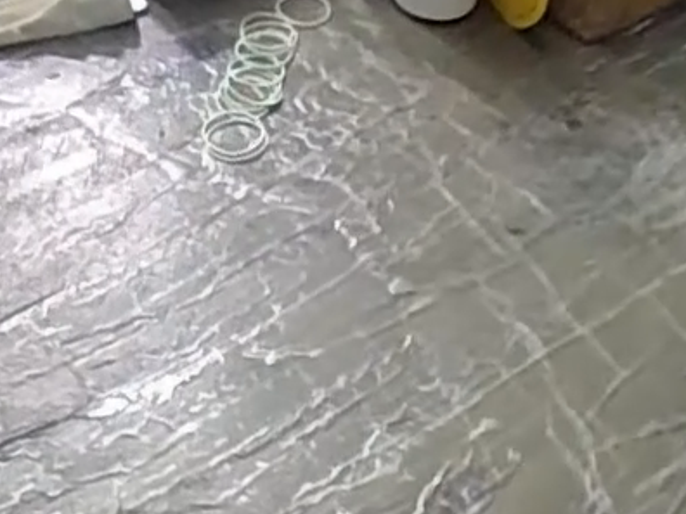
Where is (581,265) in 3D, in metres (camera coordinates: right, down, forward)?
(0.143, 0.005, 0.620)

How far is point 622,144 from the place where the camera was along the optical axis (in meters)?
0.69

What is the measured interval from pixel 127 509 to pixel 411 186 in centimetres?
27.5

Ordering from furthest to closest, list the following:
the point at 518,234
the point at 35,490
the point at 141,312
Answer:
the point at 518,234 → the point at 141,312 → the point at 35,490

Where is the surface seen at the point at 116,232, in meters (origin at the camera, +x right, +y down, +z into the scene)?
(-0.139, -0.015, 0.614)

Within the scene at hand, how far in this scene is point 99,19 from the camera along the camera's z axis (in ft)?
2.35

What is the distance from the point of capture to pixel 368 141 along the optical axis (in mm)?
688

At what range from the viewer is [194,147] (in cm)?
66.7

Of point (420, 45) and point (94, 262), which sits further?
point (420, 45)

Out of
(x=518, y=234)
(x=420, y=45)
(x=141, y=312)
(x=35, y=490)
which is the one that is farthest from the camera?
(x=420, y=45)

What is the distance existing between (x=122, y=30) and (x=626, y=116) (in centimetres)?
36.4

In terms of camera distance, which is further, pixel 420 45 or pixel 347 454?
pixel 420 45

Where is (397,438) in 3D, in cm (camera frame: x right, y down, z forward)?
(2.8, 9.6, 54.3)

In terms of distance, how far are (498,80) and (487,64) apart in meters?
0.02

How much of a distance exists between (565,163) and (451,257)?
119 mm

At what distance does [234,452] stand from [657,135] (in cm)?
36.7

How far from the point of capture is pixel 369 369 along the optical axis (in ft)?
1.85

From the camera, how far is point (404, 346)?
1.888 ft

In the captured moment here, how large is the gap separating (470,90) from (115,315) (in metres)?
0.30

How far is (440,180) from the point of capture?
2.172 feet

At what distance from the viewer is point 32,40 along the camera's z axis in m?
0.71

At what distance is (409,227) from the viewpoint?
2.081ft

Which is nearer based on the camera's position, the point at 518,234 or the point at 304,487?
the point at 304,487
